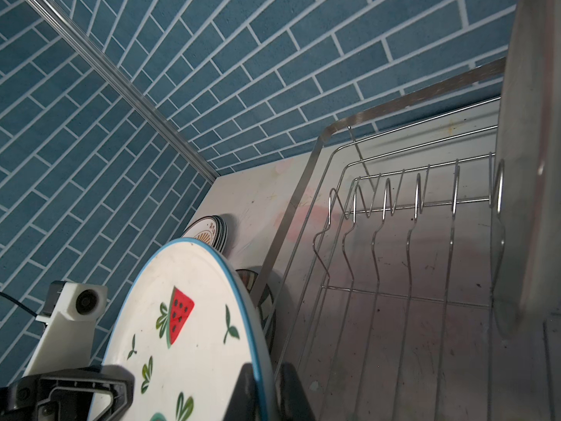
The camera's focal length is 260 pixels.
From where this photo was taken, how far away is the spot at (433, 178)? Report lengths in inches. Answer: 14.4 inches or so.
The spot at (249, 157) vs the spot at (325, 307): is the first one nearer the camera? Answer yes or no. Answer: no
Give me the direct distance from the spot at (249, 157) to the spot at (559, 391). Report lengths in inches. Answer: Roughly 27.5 inches in a straight line.
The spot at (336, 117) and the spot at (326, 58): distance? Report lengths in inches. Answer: Estimated: 4.4 inches.
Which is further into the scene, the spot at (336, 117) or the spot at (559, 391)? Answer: The spot at (336, 117) is deeper.
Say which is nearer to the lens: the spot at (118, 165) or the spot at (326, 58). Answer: The spot at (326, 58).
